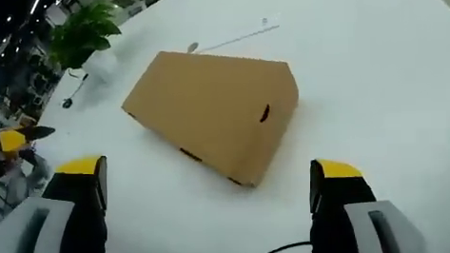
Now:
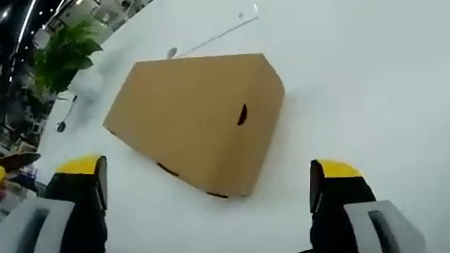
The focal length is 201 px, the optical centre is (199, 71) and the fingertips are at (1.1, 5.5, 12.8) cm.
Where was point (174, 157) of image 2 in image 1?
[196, 145]
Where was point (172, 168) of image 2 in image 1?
[196, 154]
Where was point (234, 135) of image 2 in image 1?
[254, 130]
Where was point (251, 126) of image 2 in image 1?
[269, 125]
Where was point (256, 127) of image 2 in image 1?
[271, 126]
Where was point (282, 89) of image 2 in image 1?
[297, 96]
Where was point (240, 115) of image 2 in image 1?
[263, 114]
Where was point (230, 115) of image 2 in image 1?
[253, 113]
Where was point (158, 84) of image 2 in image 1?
[184, 76]
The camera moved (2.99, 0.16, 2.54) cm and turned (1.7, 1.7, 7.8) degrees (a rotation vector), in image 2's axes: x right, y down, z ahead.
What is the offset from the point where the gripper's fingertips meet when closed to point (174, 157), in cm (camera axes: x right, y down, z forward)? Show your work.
Match in image 1: (196, 145)
Lens distortion: too large to triangulate
Estimated depth ≈ 20.1 cm
Right of the camera ≈ -2.7 cm
Down from the camera ≈ 9.3 cm
From the fingertips = (right, down, depth) − fingertips = (-2.7, 9.3, 20.1) − (1.1, 5.5, 12.8) = (-3.8, 3.8, 7.3) cm
If I closed now, would that point be between the fingertips? no
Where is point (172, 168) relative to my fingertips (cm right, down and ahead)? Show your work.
Match in image 1: (196, 154)
Lens distortion: too large to triangulate
Estimated depth ≈ 19.1 cm
Right of the camera ≈ -2.8 cm
Down from the camera ≈ 10.2 cm
From the fingertips = (right, down, depth) − fingertips = (-2.8, 10.2, 19.1) − (1.1, 5.5, 12.8) = (-3.9, 4.7, 6.3) cm
If I closed now, would that point be between the fingertips? no
